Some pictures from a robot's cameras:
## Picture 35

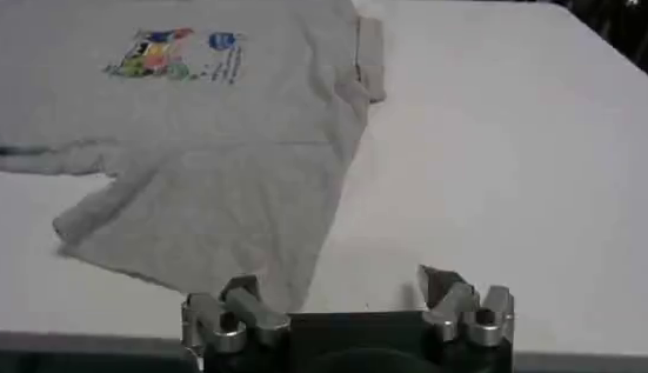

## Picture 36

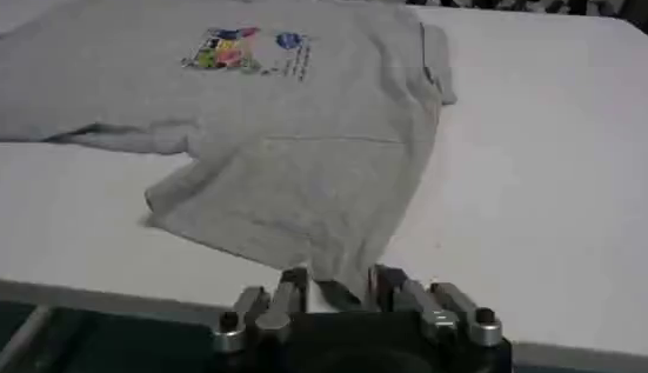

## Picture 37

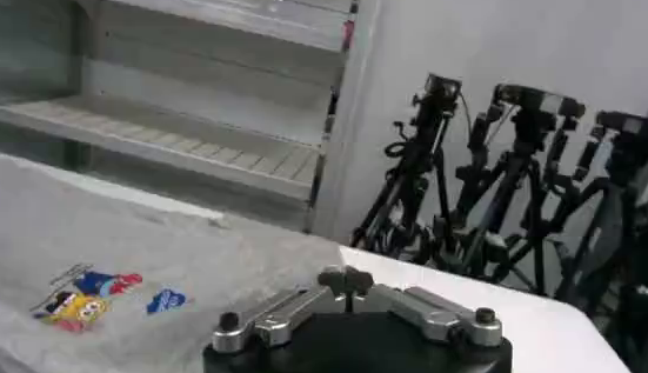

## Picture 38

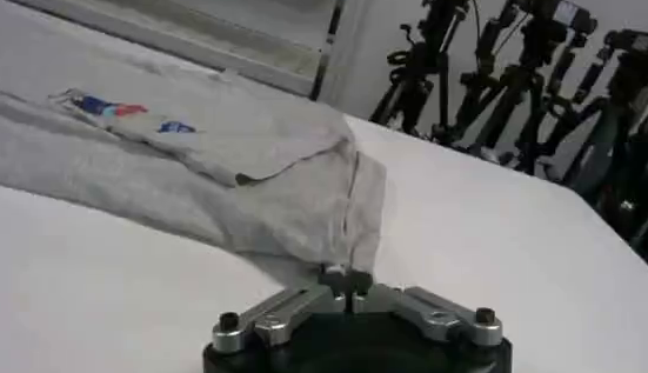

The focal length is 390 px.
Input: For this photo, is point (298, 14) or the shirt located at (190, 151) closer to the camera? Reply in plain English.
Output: The shirt located at (190, 151), it seems.
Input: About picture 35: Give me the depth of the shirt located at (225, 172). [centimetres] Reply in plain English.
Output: The shirt located at (225, 172) sits about 32.0 cm away.
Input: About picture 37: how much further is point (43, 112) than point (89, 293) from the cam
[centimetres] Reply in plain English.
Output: Just about 74.0 cm.
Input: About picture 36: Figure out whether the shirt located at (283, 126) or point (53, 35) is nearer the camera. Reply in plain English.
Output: It's the shirt located at (283, 126).
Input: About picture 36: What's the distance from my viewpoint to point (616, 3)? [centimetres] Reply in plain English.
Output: It's 117.4 cm away.
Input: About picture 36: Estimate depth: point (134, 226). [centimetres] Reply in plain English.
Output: It's 25.9 cm away.
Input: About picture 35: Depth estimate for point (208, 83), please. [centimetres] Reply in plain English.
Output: Somewhere near 42.7 cm.
